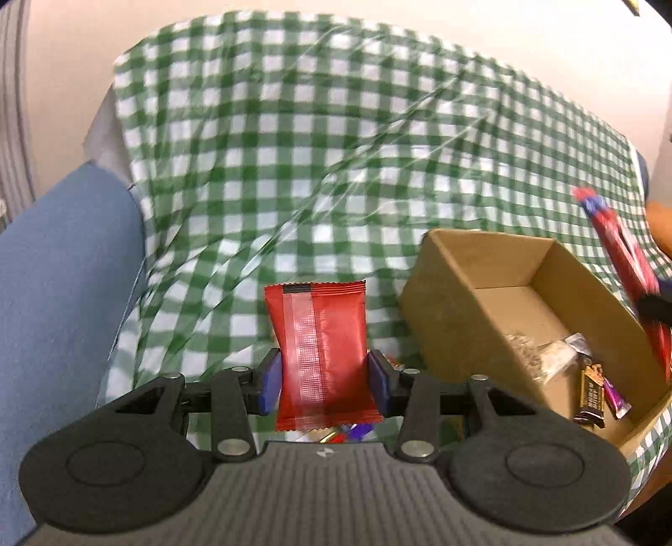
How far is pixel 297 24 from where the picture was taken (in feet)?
1.399

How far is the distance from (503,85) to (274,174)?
22.49 inches

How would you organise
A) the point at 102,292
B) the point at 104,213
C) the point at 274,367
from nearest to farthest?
1. the point at 274,367
2. the point at 102,292
3. the point at 104,213

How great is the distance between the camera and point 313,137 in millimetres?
515

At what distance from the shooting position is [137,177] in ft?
1.217

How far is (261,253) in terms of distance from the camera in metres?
0.472

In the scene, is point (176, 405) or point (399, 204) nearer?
point (176, 405)

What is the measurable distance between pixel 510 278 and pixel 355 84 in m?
0.442

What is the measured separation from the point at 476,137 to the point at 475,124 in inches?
1.11

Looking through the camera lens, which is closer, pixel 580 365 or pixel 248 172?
pixel 580 365

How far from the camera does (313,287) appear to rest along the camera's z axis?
15.7cm

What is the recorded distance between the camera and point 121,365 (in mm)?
253

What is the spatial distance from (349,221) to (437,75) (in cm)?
37.0

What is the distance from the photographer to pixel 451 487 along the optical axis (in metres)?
0.047

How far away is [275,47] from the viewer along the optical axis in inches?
16.97

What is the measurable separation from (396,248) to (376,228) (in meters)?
0.049

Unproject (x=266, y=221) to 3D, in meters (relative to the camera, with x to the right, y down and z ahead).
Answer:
(-0.106, -0.104, 0.532)

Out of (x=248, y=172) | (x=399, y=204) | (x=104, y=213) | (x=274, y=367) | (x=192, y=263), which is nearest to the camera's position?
(x=274, y=367)

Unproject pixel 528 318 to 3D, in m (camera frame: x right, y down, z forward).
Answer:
(0.321, 0.060, 0.423)

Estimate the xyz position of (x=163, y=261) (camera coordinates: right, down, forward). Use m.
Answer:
(-0.273, -0.033, 0.471)

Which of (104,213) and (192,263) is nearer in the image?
(104,213)

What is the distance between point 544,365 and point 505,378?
5.24 inches

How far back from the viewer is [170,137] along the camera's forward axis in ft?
1.329
